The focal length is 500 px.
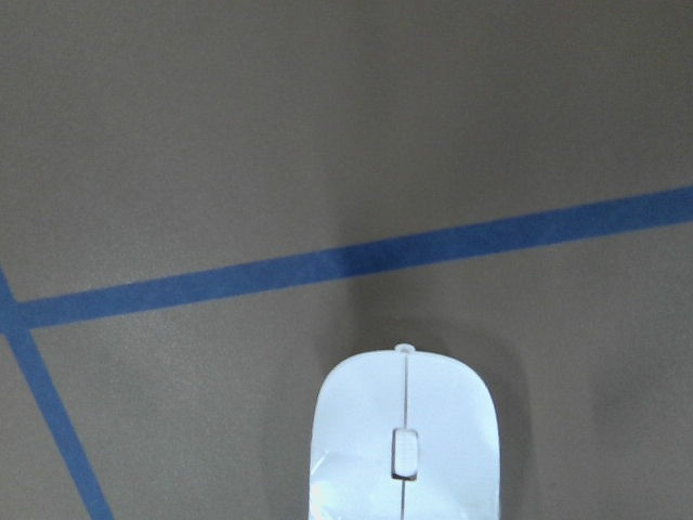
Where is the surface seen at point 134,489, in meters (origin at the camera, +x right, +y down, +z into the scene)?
(-0.080, 0.086, 0.190)

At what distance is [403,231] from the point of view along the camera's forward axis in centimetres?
14.9

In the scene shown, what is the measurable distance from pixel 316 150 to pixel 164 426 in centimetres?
11.3

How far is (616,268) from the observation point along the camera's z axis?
0.146 m

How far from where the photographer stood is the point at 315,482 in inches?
5.67

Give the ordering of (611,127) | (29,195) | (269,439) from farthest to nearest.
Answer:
1. (269,439)
2. (29,195)
3. (611,127)

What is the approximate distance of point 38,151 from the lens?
15.1 centimetres

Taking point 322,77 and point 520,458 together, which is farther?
point 520,458

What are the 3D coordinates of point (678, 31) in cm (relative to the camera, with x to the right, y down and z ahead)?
(8.3, -5.8, 12.5)

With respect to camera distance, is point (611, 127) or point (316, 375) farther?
point (316, 375)

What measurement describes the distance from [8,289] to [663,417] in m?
0.219

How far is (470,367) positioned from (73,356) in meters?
0.134

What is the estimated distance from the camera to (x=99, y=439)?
0.605ft

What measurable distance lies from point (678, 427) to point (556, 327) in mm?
55

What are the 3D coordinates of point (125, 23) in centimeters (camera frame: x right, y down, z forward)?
(-6.1, -6.5, 13.7)

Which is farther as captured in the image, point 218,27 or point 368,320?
point 368,320

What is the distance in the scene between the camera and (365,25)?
0.132 m

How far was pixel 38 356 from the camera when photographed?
0.575 ft

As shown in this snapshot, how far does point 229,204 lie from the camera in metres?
0.151

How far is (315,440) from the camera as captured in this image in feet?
0.482

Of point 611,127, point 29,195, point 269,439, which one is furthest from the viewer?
point 269,439

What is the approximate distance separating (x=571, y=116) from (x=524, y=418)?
0.095 m

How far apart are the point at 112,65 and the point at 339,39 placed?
0.065m
